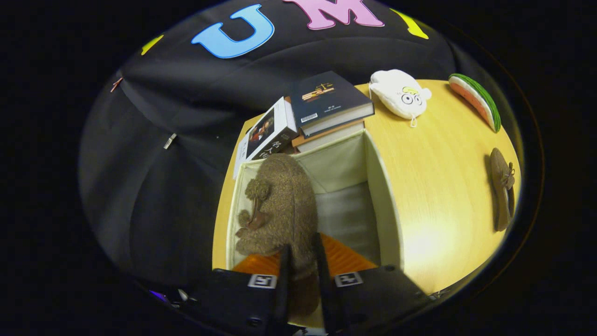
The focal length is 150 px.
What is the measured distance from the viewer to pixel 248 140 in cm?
49.3

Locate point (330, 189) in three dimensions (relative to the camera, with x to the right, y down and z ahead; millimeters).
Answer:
(62, 38, 327)

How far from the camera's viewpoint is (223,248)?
1.260ft

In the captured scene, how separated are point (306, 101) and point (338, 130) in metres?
0.121

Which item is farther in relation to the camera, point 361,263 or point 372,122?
point 372,122

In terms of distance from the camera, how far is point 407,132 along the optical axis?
32.5 cm

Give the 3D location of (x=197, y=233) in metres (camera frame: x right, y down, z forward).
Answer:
(-0.582, 0.377, 0.645)

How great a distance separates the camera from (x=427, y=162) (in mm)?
265

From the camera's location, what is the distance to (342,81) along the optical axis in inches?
13.34

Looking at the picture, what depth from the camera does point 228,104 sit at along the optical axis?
608mm

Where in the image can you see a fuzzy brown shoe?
(280, 205)

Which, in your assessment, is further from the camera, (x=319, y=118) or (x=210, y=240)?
(x=210, y=240)

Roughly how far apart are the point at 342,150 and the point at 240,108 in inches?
25.66

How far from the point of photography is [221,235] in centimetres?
41.3

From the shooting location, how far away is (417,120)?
0.324m

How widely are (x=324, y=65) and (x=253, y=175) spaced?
0.597 meters

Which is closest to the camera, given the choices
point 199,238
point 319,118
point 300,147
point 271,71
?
point 319,118

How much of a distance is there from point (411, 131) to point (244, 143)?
545mm
